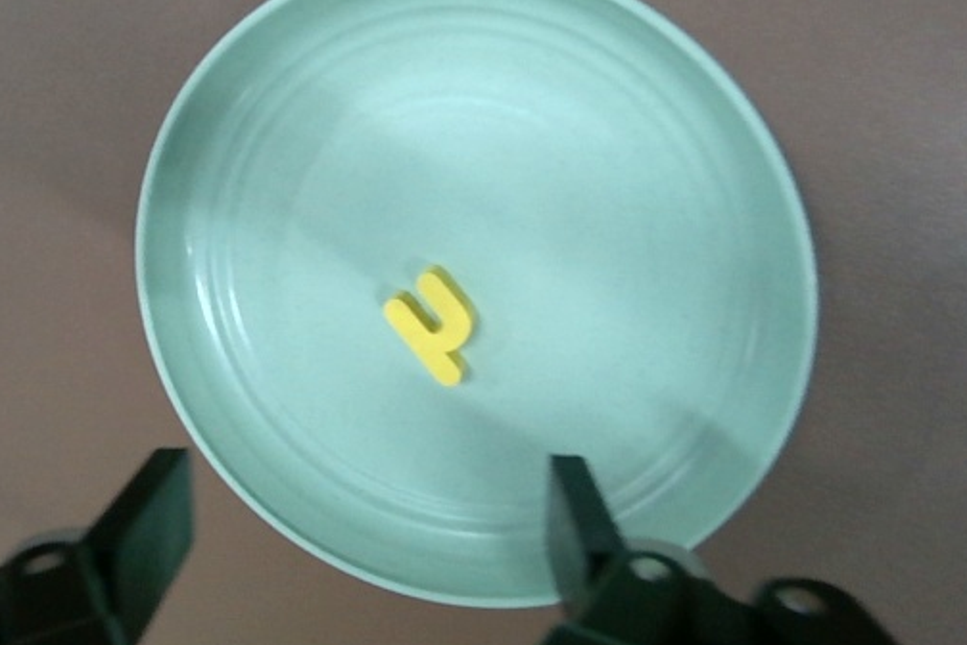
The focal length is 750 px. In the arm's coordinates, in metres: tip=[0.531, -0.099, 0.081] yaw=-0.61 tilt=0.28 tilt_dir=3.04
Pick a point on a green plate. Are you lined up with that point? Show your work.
Green plate: at (480, 116)
Spot straight below the gripper: (441, 365)
Error right in the picture ~ 0.012 m
Error up in the picture ~ 0.078 m
Picture right, in the arm's axes = (cos(yaw), sin(yaw)) = (cos(-0.61), sin(-0.61)) = (0.820, -0.573)
Picture up, in the arm's axes = (-sin(yaw), cos(yaw)) = (0.573, 0.820)
Move = error right * picture right + error up * picture up = 0.012 * (0.820, -0.573) + 0.078 * (0.573, 0.820) = (0.055, 0.057) m
Target = tip + move = (0.531, -0.099) + (0.055, 0.057) = (0.586, -0.042) m
Distance to move = sqrt(0.055**2 + 0.057**2) = 0.079 m
Lined up (within 0.02 m)? 0.079 >= 0.02, so no
